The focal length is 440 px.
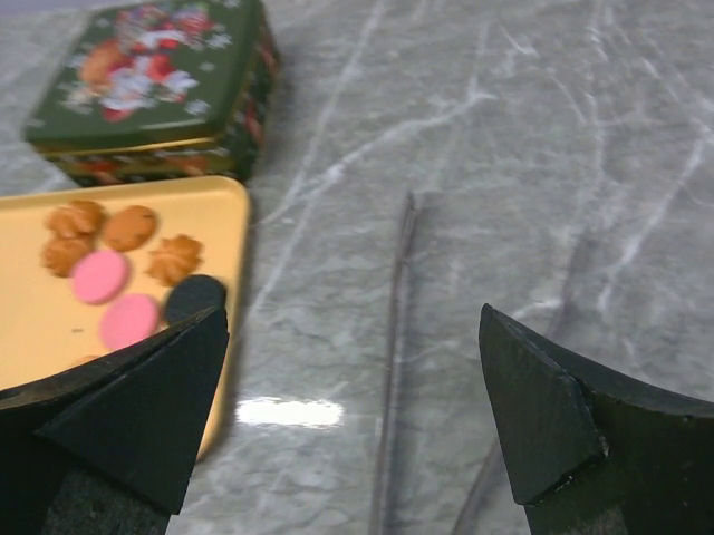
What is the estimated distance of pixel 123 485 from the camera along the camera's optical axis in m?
0.089

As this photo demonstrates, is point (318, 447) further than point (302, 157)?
No

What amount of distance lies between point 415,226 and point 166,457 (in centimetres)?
24.3

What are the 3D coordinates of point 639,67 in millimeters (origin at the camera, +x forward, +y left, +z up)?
(359, -228, 164)

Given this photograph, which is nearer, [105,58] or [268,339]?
[268,339]

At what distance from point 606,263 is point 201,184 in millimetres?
308

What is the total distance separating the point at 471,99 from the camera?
0.370 m

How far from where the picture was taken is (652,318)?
268 millimetres

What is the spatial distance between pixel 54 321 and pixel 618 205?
16.62 inches

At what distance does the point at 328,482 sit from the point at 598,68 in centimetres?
38.1

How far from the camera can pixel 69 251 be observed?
0.341 metres

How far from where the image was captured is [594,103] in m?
0.350

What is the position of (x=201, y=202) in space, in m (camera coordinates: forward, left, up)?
(0.358, 0.134, 0.051)

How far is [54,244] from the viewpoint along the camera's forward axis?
0.345 metres

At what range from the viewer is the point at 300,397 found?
0.913 feet

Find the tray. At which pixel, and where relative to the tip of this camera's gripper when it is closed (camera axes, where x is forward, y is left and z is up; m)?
[28, 336], offset (0.176, 0.247, -0.035)

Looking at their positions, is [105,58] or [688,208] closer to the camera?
[688,208]

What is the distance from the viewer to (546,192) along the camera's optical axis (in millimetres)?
319

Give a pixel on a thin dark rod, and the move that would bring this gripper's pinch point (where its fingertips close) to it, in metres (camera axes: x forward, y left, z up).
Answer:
[396,336], offset (0.138, -0.026, -0.028)
